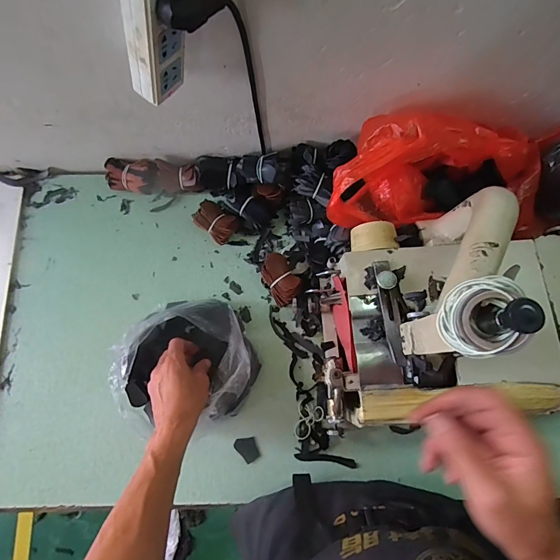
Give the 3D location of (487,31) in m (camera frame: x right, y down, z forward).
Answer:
(0.228, -0.273, 0.397)

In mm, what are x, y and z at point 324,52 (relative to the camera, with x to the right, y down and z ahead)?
(52, -265, 420)

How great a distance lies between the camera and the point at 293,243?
2.048ft

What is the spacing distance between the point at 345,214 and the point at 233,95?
0.22 m

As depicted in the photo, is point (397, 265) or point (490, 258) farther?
point (397, 265)

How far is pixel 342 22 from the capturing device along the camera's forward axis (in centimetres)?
38.1

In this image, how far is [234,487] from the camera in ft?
1.75

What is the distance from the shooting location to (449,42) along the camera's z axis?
1.337 ft

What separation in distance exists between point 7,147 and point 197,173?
316 mm

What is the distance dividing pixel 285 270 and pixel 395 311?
0.20 m

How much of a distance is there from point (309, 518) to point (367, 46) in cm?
54.5

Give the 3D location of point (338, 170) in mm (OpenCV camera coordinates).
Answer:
(74, -140, 461)

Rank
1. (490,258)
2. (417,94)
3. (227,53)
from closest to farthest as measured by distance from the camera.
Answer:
(490,258)
(227,53)
(417,94)

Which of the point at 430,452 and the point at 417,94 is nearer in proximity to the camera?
the point at 430,452

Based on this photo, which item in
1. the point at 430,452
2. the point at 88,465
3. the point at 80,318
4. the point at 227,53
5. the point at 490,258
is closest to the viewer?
the point at 430,452

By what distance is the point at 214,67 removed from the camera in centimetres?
43.9

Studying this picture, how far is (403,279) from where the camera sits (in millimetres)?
462

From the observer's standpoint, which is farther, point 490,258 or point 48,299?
point 48,299

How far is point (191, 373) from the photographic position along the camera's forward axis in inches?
18.99

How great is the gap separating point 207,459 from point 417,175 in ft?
1.74

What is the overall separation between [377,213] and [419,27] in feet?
0.77

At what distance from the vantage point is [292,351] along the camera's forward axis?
1.903ft

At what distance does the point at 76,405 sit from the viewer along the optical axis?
563mm
